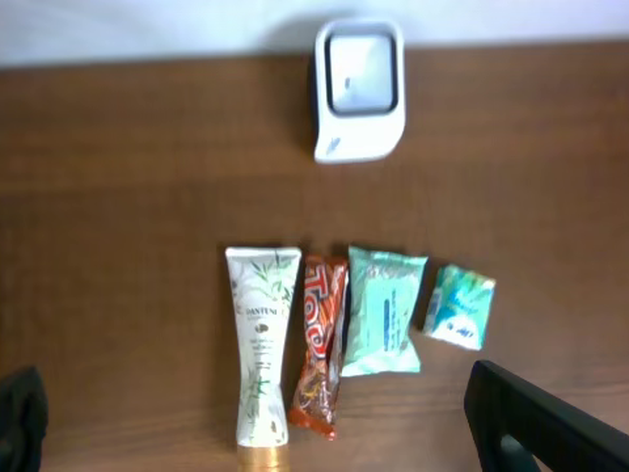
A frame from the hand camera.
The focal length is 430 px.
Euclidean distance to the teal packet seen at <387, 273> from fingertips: 36.5 centimeters
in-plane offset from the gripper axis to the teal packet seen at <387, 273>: Right: 13.0 centimeters and down: 15.2 centimeters
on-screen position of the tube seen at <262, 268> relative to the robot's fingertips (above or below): Above
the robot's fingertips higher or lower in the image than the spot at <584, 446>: Higher
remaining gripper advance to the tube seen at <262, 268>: 31.2 centimeters
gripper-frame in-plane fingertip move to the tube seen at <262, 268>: Right: 0.2 centimeters and down: 15.0 centimeters
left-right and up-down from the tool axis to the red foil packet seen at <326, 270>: Right: 6.7 centimeters and down: 14.9 centimeters
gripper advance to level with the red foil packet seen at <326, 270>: 30.5 centimeters
